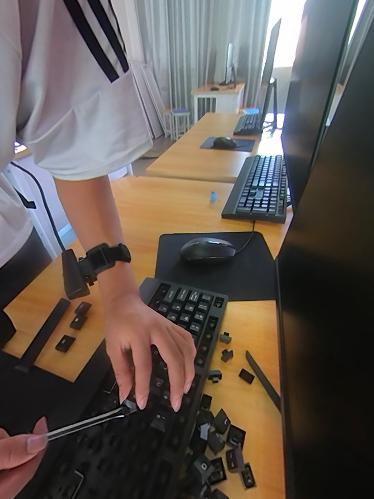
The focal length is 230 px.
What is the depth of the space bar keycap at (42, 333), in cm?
35.1
